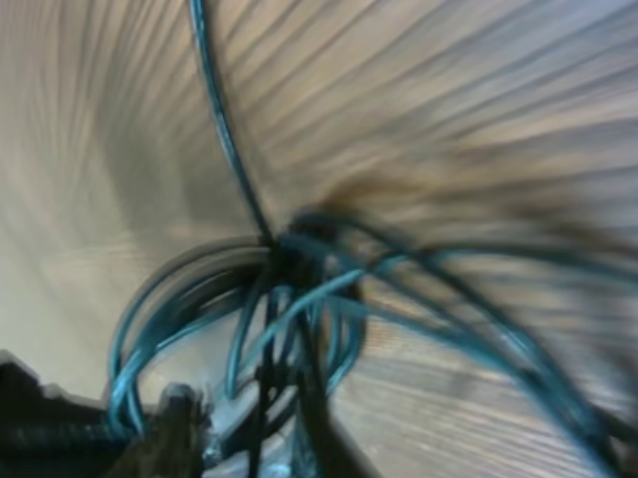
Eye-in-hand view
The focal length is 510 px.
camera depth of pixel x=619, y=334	0.121 meters
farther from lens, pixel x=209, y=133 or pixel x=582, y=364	pixel x=209, y=133
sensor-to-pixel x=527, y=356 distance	0.143 meters
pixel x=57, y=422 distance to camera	0.174 meters
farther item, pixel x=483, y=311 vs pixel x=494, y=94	pixel x=483, y=311
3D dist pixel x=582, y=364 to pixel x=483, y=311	0.025 meters
